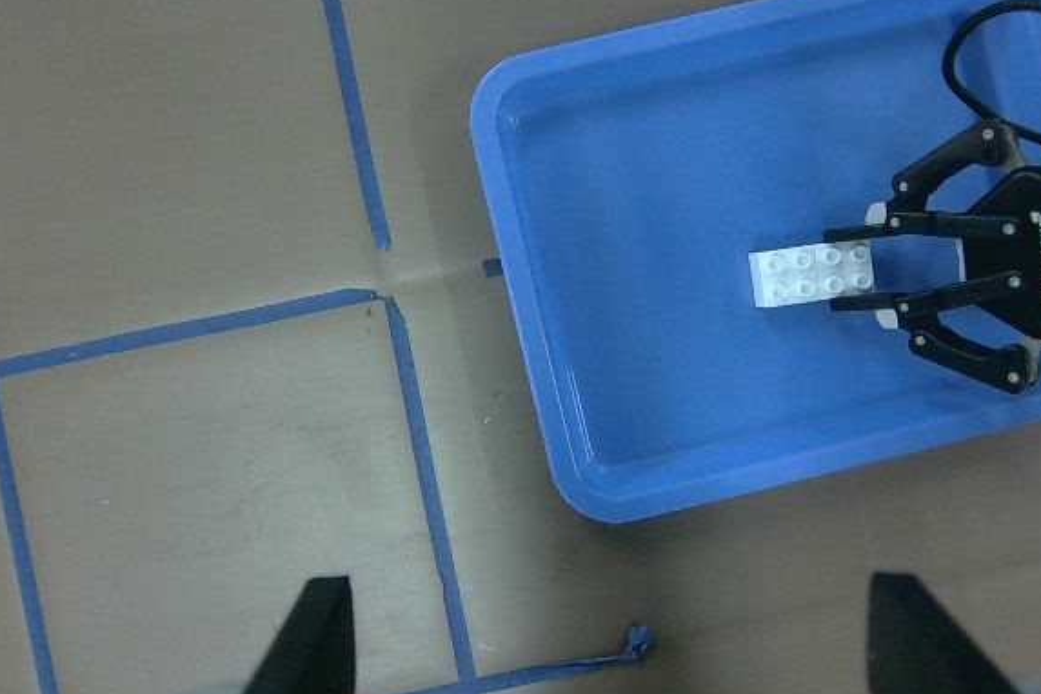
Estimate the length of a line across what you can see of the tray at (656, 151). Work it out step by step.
Actual span ≈ 26.6 cm
Edges: (744, 4), (852, 466)
Span in pixels = sqrt((852 - 744)^2 + (466 - 4)^2) = 474 px
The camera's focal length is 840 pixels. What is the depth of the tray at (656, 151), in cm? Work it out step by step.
Depth = focal length * actual span / span in pixels = 840 * 26.6 / 474 = 47.1 cm
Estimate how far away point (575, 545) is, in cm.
49.7
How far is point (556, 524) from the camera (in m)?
0.497
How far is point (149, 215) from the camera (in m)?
0.493
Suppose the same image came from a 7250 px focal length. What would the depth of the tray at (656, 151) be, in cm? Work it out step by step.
Depth = focal length * actual span / span in pixels = 7250 * 26.6 / 474 = 406.9 cm
